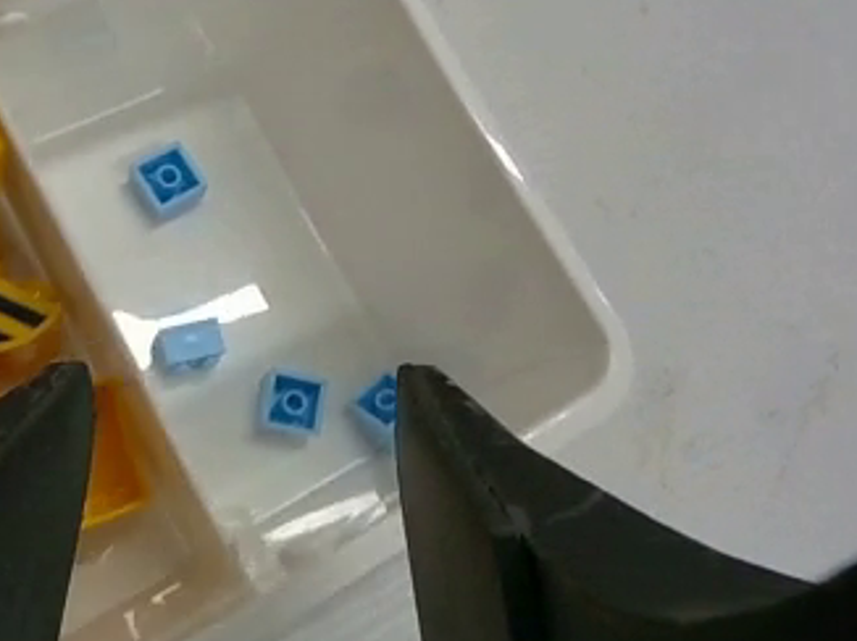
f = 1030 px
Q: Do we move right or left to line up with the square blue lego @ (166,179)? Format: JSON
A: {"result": "left"}
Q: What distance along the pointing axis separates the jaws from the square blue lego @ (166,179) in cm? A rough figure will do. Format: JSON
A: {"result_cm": 12}
